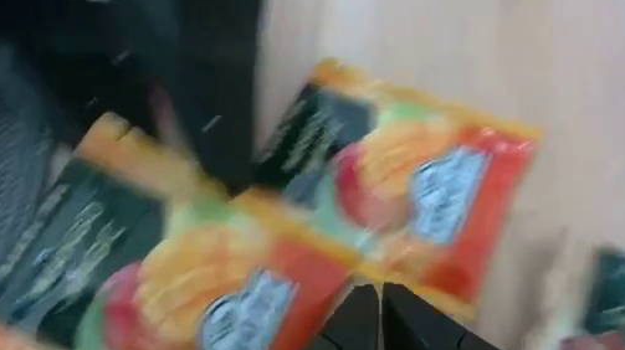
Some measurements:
To grasp the orange mango packet @ (396, 165), the gripper must open about 73 mm.
